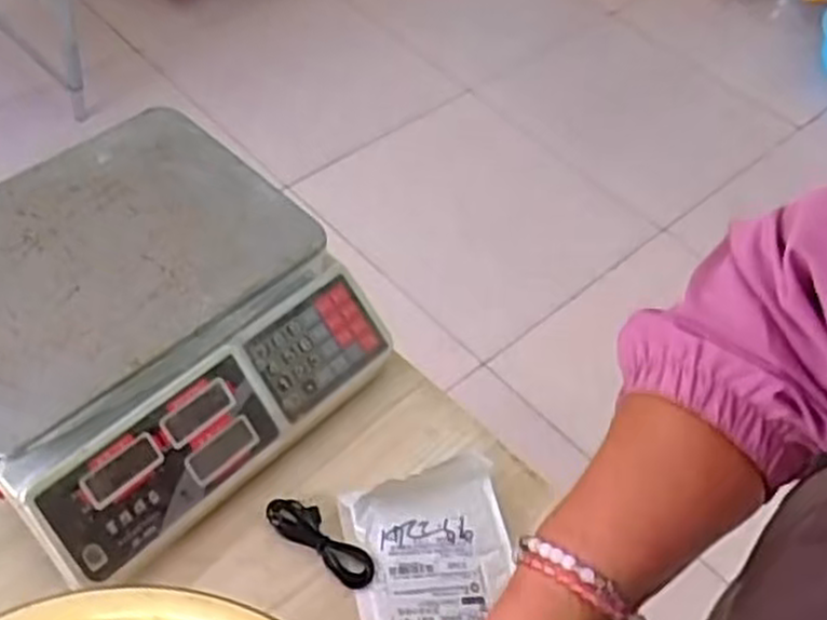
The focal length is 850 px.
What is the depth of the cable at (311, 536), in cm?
64.6
